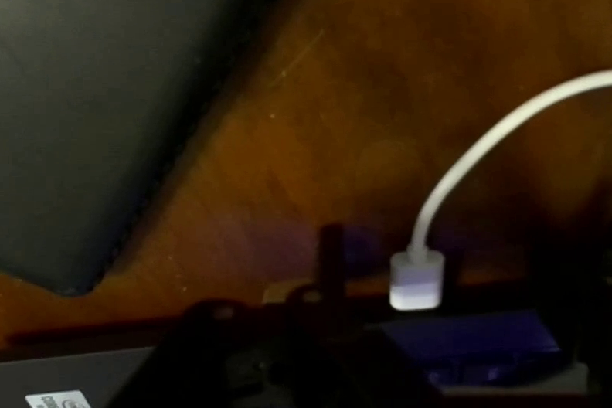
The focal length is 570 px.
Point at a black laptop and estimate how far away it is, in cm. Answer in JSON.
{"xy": [67, 364], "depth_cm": 16.8}
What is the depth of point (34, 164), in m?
0.131
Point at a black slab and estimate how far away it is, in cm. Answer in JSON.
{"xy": [7, 87], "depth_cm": 12.0}
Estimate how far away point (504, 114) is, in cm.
14.0
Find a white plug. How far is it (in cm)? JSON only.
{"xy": [418, 280], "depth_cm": 15.6}
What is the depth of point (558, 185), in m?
0.153
